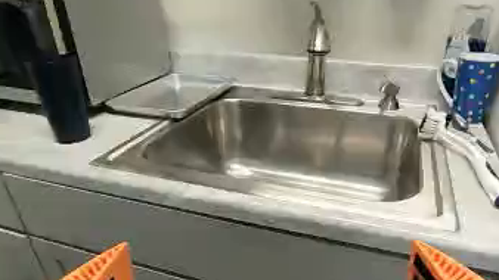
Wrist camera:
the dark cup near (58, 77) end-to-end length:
0.168 m
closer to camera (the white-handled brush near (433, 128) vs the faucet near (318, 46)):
the white-handled brush
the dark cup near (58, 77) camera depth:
0.656 m
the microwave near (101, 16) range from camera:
0.825 m
